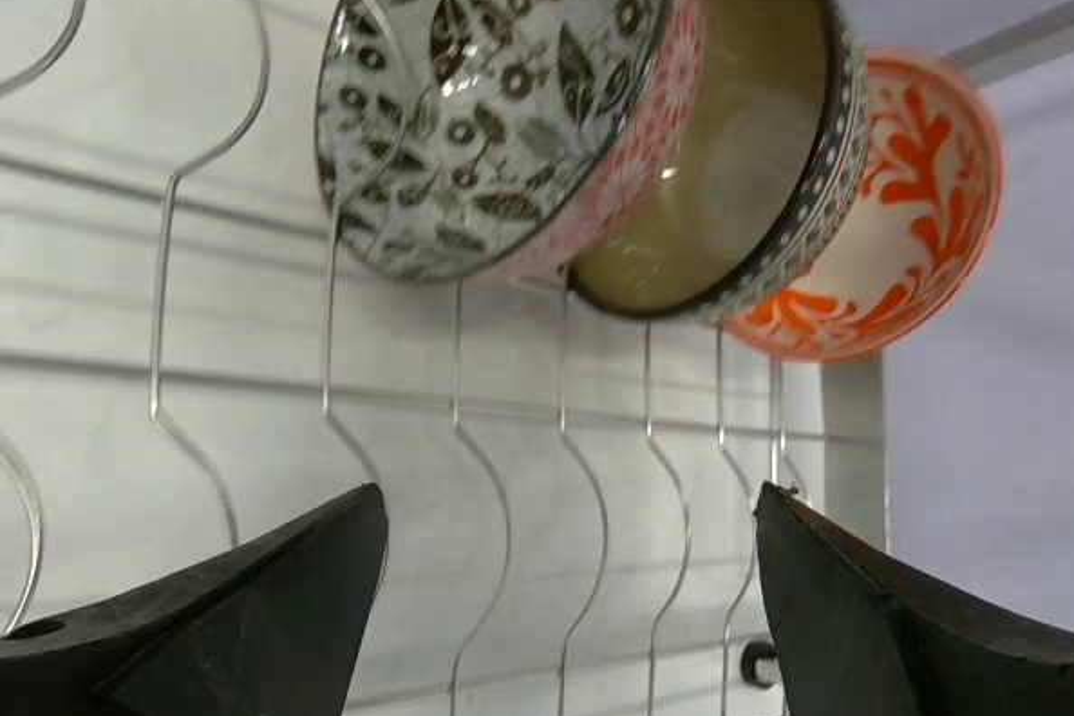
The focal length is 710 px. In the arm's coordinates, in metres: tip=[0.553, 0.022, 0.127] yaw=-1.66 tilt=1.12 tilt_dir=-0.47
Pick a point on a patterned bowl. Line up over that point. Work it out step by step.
Patterned bowl: at (910, 244)
Where the gripper would land: (378, 503)
Error right in the image ≈ 0.178 m
Error up in the image ≈ 0.102 m
Image right, in the arm's axes = (cos(yaw), sin(yaw)) = (cos(-1.66), sin(-1.66)) = (-0.089, -0.996)
Image up, in the arm's axes = (-sin(yaw), cos(yaw)) = (0.996, -0.089)
Move = error right × image right + error up × image up = 0.178 × (-0.089, -0.996) + 0.102 × (0.996, -0.089) = (0.086, -0.186) m
Target = tip + move = (0.553, 0.022) + (0.086, -0.186) = (0.639, -0.164) m
Length of the move = √(0.086² + (-0.186)²) = 0.205 m
Already lined up (within 0.02 m)? 0.205 ≥ 0.02, so no
